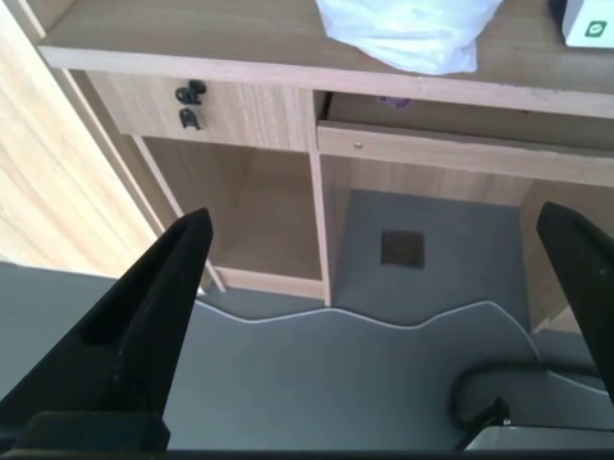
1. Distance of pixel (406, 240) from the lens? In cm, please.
about 122.2 cm
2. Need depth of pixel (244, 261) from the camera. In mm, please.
about 1053 mm
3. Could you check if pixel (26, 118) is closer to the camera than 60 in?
yes
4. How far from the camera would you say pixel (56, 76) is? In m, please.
about 0.578 m
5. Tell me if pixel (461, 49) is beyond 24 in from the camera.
no
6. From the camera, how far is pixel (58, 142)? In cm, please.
about 68.9 cm
